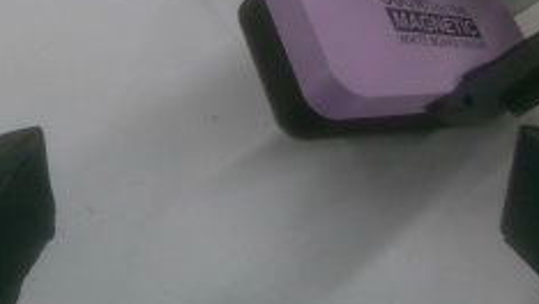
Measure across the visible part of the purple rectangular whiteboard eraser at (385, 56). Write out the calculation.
Actual span ≈ 7.2 cm
Edges: (243, 28), (467, 73)
Apparent span = √((467 - 243)² + (73 - 28)²) = 228 px
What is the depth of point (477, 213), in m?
0.17
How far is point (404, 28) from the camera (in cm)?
14.9
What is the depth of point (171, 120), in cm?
20.3
